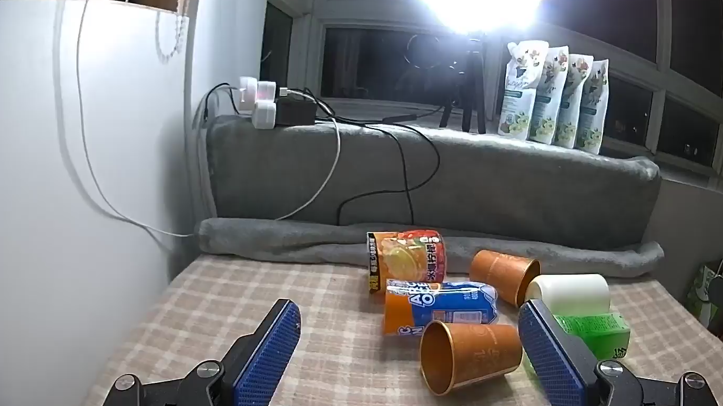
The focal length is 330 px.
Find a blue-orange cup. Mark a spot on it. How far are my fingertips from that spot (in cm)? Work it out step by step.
Where the fingertips would meet: pixel (409, 301), depth ≈ 13.1 cm
Blue-orange cup: pixel (440, 305), depth ≈ 32.4 cm
Forward = object depth − fingertip depth = 32.4 − 13.1 = 19.3 cm
Right of the fingertips ≈ 3.2 cm
Down from the fingertips ≈ 5.7 cm
Distance = √(forward² + right² + down²) = √(19.3² + 3.2² + 5.7²) = 20.4 cm
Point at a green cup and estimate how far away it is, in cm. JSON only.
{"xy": [595, 331], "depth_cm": 28.2}
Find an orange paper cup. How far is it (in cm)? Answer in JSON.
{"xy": [471, 355], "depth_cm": 25.5}
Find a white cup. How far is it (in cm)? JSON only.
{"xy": [568, 291], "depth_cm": 34.3}
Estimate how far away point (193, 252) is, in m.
0.499
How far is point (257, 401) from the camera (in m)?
0.073
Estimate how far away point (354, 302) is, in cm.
39.7
